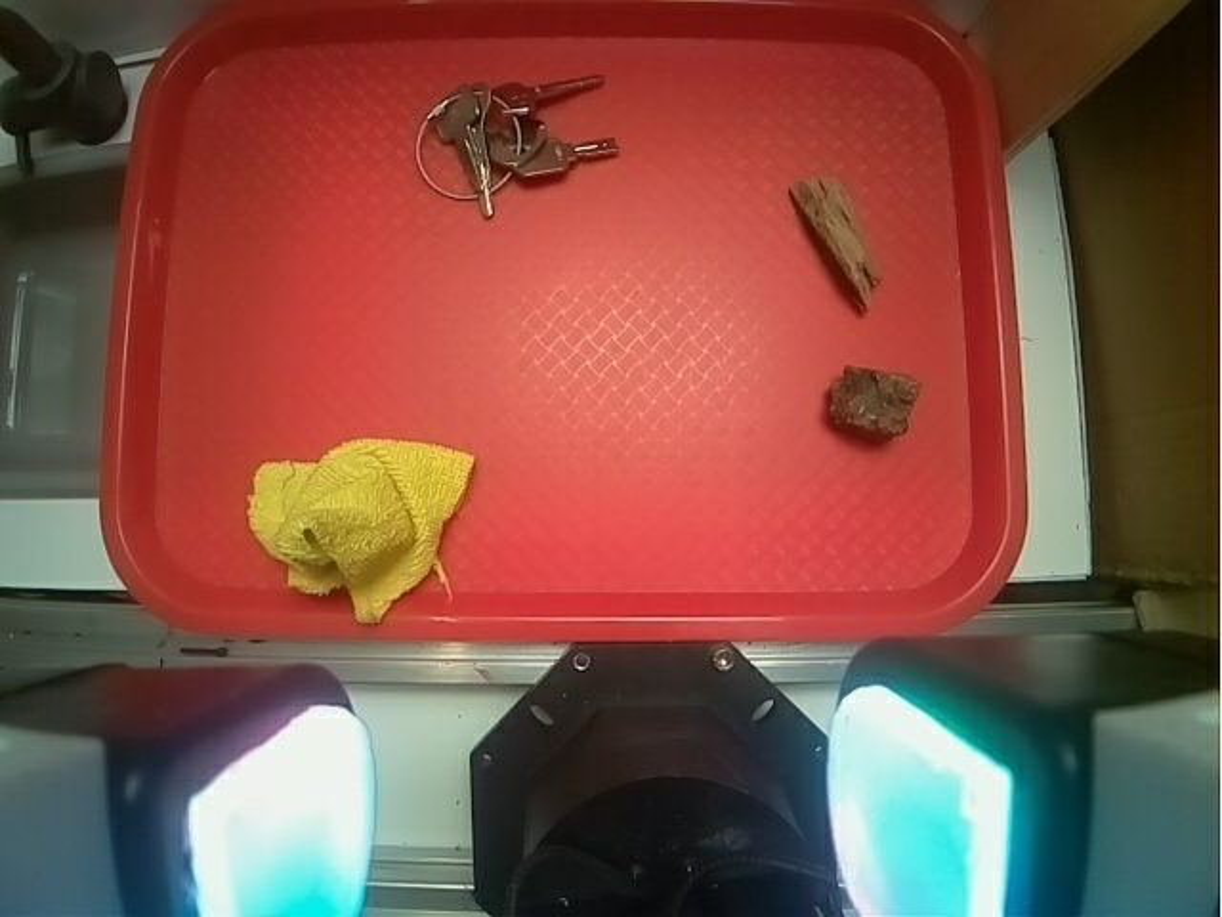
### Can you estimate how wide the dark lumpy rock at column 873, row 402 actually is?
Approximately 38 mm.

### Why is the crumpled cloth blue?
It isn't blue; the cloth is yellow.

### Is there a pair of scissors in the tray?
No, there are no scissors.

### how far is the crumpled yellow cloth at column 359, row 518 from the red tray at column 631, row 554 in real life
Approximately 118 mm.

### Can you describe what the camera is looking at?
A tray with a woven-looking texture holds a few separate items: some keys on a ring, a piece of wood, a rough brown chunk and a crumpled cloth. Two gripper fingers with brightly lit inner faces reach in from the bottom corners, with a black mounting plate between them.

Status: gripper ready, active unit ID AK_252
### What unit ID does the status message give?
AK_252

